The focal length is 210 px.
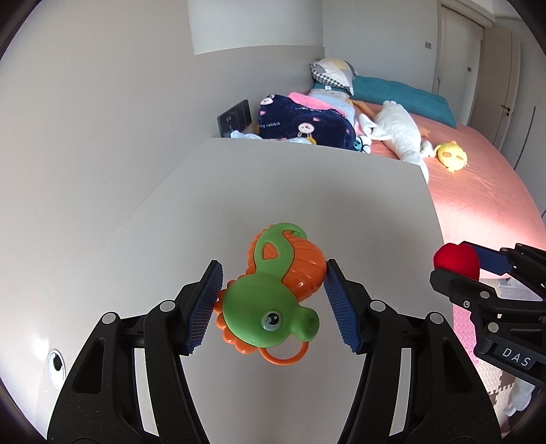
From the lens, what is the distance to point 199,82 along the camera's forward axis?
381mm

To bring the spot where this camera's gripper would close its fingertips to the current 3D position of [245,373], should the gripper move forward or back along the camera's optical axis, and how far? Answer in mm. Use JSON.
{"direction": "forward", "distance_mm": 22}

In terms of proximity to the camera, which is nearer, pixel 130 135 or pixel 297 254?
pixel 297 254

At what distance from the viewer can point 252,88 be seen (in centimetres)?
61.5

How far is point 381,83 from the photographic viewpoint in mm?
1419

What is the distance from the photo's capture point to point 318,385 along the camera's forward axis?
0.140 m

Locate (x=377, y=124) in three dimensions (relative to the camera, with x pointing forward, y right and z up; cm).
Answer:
(95.5, 55.2, 50.1)

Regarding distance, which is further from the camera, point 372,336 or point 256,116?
point 256,116

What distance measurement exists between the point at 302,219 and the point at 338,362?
0.179m

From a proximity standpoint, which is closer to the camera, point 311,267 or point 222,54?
point 311,267

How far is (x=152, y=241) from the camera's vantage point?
0.872 feet

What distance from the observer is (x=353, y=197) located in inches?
11.76

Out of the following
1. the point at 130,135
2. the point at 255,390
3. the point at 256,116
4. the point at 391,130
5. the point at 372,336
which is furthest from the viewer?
the point at 391,130

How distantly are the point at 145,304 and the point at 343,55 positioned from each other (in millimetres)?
3015

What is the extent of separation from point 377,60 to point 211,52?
8.761 feet

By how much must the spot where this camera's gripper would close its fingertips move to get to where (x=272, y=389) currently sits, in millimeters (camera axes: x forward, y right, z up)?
(10, -2, -116)

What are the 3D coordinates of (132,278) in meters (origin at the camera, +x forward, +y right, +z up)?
(0.223, -0.186, -0.080)

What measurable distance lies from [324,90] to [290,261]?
170.8 cm

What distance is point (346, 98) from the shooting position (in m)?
1.310

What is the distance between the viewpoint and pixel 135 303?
0.199 meters

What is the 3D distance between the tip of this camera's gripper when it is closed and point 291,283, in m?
0.035

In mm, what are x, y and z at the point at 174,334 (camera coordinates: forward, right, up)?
(63, -37, -43)

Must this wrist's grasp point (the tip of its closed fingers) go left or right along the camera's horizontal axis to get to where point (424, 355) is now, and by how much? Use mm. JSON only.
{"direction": "right", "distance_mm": 55}

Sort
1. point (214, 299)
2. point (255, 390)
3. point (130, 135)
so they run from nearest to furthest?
point (214, 299) < point (255, 390) < point (130, 135)

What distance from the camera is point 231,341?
3.36 inches

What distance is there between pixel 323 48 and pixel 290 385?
2.885 meters

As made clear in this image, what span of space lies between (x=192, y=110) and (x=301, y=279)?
43.8cm
